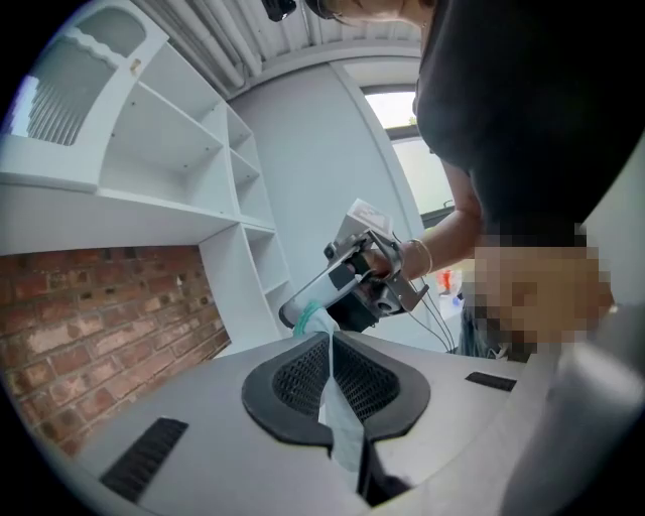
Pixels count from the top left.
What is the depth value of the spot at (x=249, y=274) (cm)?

48.3 centimeters

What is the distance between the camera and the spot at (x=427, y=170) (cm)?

108.4 centimeters

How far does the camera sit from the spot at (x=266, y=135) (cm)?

85.1 centimeters

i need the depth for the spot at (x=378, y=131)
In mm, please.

832 millimeters

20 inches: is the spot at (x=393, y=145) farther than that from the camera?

Yes

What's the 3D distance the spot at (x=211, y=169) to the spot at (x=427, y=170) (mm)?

1525 millimeters

